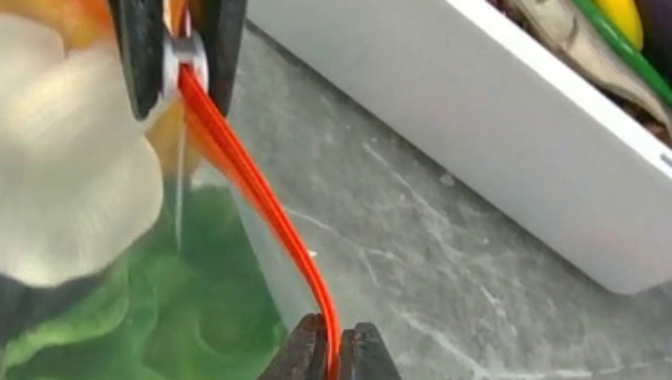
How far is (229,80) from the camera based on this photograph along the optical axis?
0.18m

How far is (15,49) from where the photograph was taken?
0.691 feet

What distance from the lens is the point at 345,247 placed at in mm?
502

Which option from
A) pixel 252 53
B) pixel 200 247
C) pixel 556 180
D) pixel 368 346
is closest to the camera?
pixel 368 346

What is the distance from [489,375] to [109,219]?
0.35 meters

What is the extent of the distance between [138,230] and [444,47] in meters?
0.30

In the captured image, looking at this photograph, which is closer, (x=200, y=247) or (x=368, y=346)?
(x=368, y=346)

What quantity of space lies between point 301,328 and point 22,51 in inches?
4.72

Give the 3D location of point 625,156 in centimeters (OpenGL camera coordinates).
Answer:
(17.2, 2.0, -45.9)

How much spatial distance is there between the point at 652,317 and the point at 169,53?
526 mm

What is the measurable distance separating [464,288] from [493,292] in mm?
24

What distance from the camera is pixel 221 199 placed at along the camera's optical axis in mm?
199

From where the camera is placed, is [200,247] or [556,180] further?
[556,180]

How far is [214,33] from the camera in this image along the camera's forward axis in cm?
16.9

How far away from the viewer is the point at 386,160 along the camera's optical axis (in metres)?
0.56

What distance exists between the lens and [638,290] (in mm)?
561

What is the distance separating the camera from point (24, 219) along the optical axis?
0.728 feet

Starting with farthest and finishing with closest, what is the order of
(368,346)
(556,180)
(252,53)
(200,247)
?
(252,53), (556,180), (200,247), (368,346)

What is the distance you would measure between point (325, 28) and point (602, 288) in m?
0.28

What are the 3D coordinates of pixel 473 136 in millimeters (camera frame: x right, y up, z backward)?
(92, 35, -522)

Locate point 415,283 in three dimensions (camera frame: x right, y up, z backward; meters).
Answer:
(0.053, -0.062, -0.512)

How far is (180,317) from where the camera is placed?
211 mm
